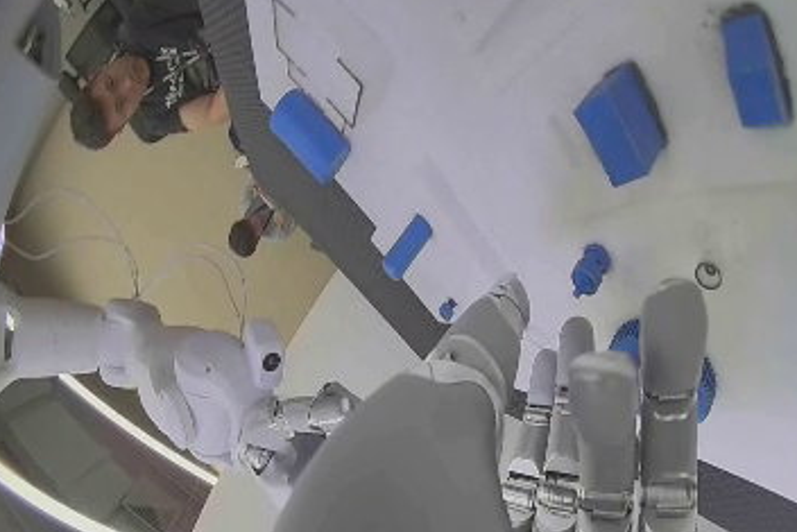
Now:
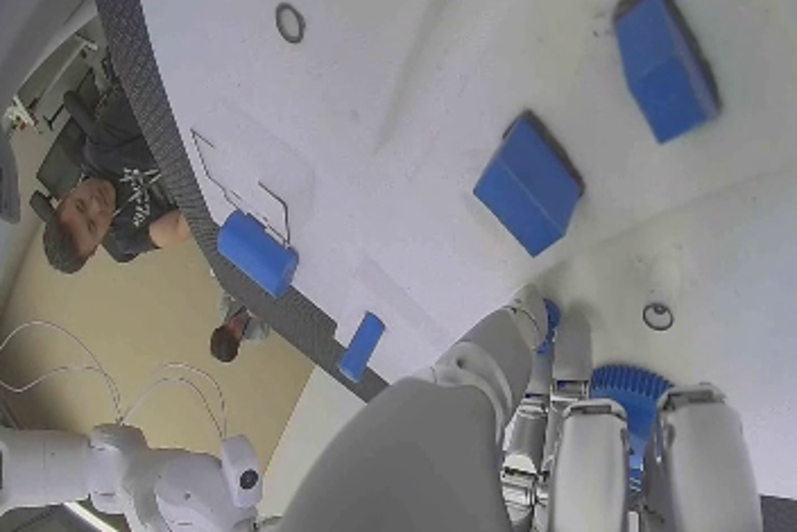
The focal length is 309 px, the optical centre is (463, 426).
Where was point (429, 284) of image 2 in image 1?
[490, 197]
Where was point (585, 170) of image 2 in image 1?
[671, 128]
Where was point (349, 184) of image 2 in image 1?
[432, 82]
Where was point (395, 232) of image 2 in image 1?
[469, 138]
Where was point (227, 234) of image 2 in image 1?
[281, 112]
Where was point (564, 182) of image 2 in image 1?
[652, 131]
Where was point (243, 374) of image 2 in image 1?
[259, 271]
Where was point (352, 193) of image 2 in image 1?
[432, 91]
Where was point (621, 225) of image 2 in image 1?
[692, 185]
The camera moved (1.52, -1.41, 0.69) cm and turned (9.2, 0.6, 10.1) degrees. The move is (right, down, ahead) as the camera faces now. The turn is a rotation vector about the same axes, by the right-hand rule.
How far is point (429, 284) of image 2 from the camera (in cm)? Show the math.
Same point in image 1: (490, 197)
Lens distortion: too large to triangulate
Estimated depth ≈ 15.0 cm
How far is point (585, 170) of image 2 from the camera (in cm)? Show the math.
Same point in image 1: (671, 128)
Lens distortion: too large to triangulate
Estimated depth ≈ 6.2 cm
